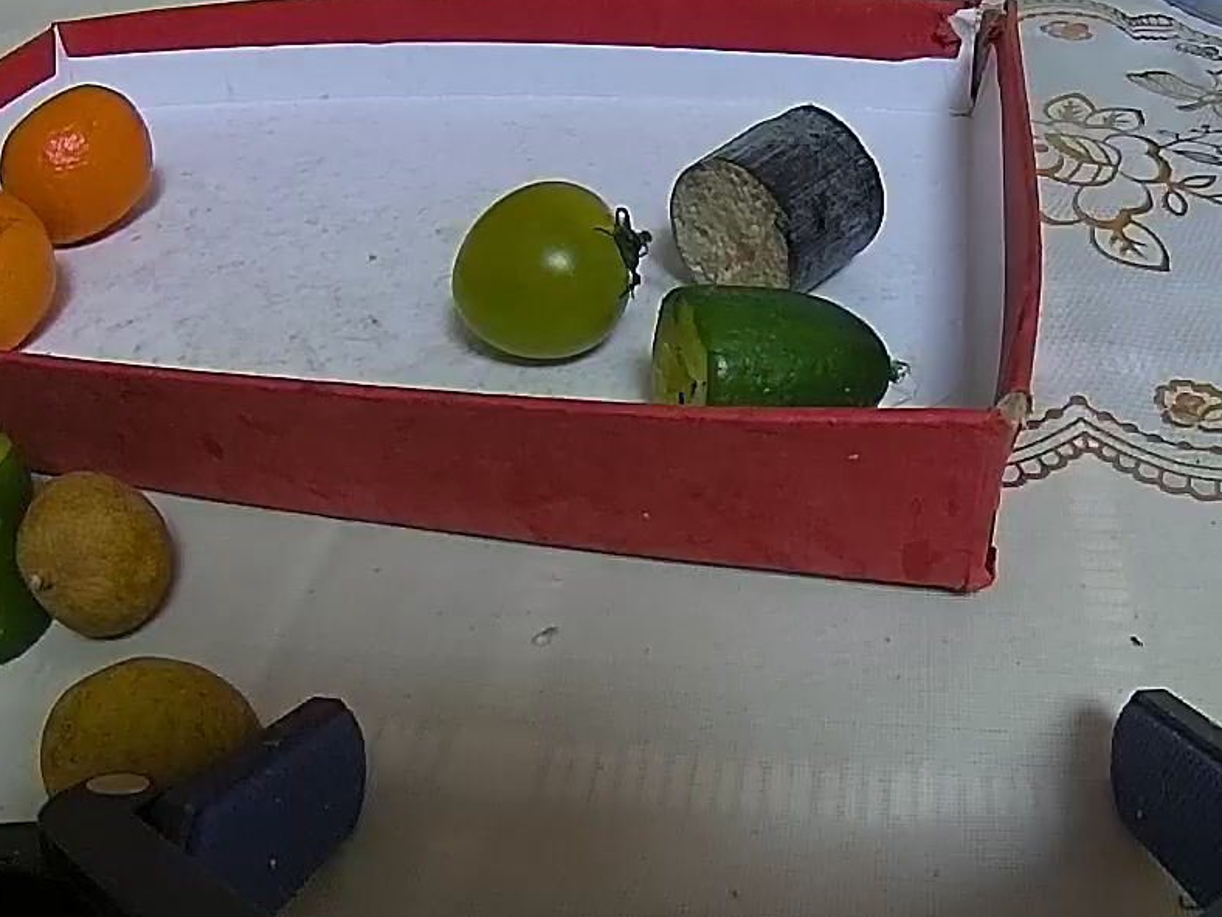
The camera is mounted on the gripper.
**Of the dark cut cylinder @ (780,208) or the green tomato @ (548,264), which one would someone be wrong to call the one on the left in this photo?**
the dark cut cylinder

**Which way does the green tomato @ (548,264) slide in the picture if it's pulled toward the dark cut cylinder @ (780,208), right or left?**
right

